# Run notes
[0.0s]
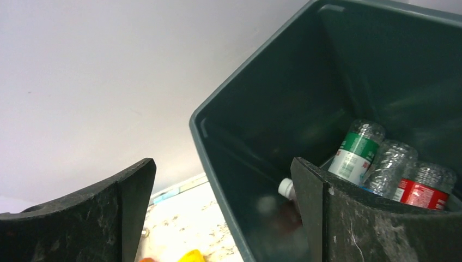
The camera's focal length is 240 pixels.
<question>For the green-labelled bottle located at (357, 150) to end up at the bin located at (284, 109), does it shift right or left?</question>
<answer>left</answer>
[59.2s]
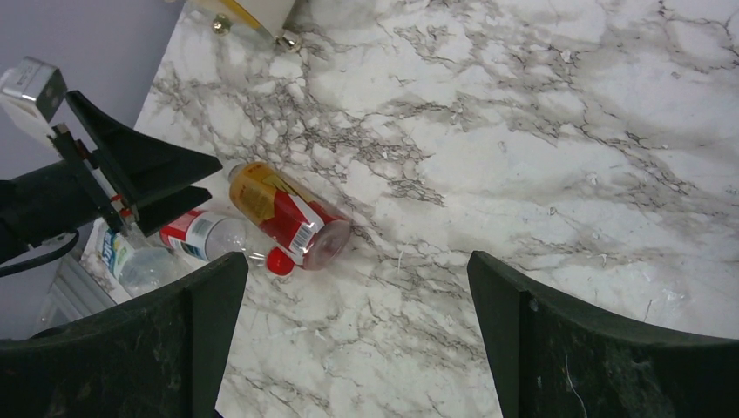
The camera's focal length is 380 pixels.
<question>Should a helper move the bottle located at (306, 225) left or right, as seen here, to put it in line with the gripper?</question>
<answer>right</answer>
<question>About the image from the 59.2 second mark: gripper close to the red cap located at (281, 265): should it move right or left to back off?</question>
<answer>right</answer>
